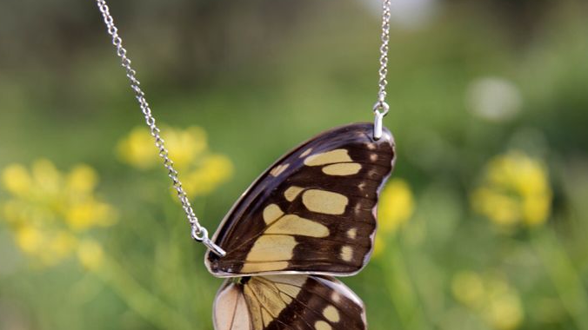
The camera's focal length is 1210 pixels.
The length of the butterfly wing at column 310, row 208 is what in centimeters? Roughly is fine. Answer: ~5 cm
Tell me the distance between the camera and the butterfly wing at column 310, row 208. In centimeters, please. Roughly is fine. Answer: ~26 cm
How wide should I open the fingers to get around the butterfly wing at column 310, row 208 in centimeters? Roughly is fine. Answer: ~3 cm
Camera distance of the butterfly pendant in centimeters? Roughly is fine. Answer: ~26 cm
